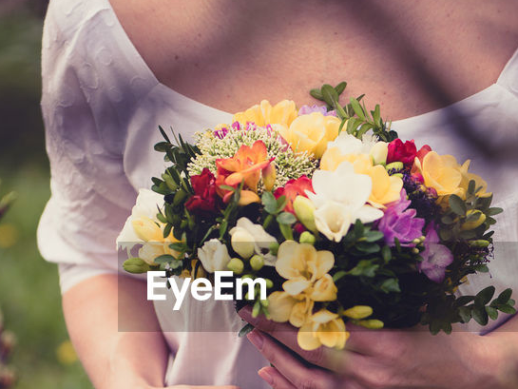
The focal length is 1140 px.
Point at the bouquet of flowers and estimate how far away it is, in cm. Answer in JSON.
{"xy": [318, 233], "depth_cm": 63.5}
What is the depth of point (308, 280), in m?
0.632
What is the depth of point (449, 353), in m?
0.698
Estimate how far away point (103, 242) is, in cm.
83.0
